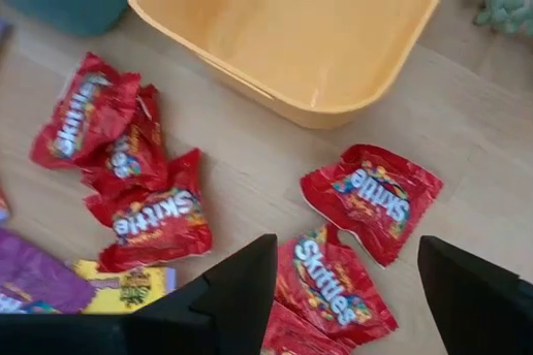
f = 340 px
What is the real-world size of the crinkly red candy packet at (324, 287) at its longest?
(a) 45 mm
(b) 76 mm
b
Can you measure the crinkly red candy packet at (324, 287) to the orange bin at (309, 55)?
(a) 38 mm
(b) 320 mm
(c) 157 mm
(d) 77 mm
c
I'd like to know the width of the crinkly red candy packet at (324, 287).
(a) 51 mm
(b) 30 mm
a
